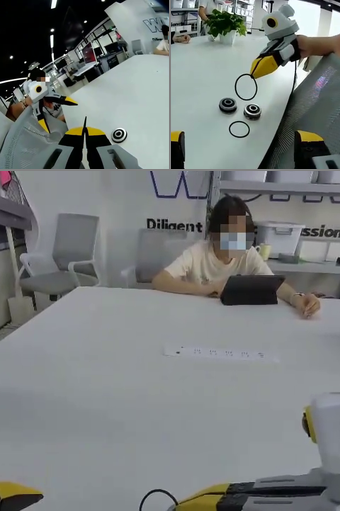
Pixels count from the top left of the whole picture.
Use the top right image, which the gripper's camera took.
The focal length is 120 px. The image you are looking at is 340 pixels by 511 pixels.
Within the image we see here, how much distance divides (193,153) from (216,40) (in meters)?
1.072

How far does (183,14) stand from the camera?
2110mm

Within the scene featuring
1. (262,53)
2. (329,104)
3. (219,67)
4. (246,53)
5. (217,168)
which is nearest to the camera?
(217,168)

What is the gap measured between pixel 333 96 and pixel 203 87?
35.1cm

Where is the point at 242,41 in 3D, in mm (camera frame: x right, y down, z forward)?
(-130, -428, 1084)

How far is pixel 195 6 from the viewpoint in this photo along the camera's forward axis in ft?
6.485

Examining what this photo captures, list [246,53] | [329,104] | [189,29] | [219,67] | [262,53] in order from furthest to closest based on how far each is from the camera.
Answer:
[189,29] → [246,53] → [219,67] → [262,53] → [329,104]

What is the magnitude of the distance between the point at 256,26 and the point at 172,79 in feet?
18.826

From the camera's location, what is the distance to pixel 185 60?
507mm

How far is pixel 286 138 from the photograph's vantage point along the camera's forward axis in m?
0.237

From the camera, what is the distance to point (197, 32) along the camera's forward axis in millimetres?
2169

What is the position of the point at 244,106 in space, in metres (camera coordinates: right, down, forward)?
(-0.028, 0.058, 0.296)

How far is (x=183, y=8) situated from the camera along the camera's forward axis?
160.6cm

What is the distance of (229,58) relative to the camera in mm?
600

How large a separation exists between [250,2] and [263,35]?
3158 millimetres

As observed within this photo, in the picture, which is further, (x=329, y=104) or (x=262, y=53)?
(x=262, y=53)

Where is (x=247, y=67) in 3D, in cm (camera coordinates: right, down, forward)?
(-3.5, -7.7, 52.4)

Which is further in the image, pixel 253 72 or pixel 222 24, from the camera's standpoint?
pixel 222 24

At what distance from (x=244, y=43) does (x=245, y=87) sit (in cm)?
77.4

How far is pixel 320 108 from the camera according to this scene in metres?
0.204

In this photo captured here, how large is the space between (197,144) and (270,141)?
5.70 inches

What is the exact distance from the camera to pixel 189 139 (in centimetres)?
18.0

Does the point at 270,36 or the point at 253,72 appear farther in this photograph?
the point at 270,36
